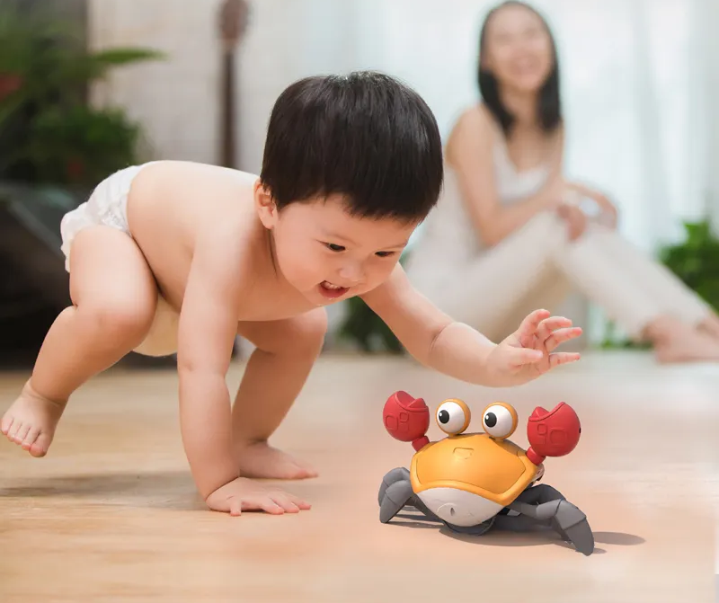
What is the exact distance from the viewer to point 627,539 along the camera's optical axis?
0.93 metres

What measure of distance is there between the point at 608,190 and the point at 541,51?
0.98 meters

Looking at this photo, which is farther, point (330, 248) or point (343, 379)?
point (343, 379)

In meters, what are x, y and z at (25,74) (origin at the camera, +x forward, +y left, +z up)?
(3.41, 1.16, 0.79)

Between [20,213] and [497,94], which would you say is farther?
[497,94]

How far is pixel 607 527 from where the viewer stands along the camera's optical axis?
98 centimetres

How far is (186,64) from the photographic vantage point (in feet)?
13.1

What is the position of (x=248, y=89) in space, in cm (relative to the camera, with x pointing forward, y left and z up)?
(401, 45, 87)

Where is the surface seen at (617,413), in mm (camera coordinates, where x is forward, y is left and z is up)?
(1931, -508, -221)

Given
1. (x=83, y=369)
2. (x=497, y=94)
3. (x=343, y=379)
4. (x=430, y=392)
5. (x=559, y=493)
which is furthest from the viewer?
(x=497, y=94)

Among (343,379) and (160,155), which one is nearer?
(343,379)

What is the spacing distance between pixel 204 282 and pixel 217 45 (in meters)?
3.09

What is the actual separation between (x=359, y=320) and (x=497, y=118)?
963 millimetres

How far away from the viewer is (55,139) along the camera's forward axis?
3.35 metres

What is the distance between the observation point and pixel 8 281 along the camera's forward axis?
294 centimetres

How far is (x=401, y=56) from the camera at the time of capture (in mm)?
4137

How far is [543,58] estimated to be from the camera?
3371 mm

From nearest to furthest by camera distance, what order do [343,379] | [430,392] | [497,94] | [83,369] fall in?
[83,369] < [430,392] < [343,379] < [497,94]

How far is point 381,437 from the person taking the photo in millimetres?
1609

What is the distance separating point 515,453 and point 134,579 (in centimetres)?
38

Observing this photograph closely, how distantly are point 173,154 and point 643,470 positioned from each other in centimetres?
302

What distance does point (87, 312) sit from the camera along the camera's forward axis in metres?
1.16

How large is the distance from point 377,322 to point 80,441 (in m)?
2.25
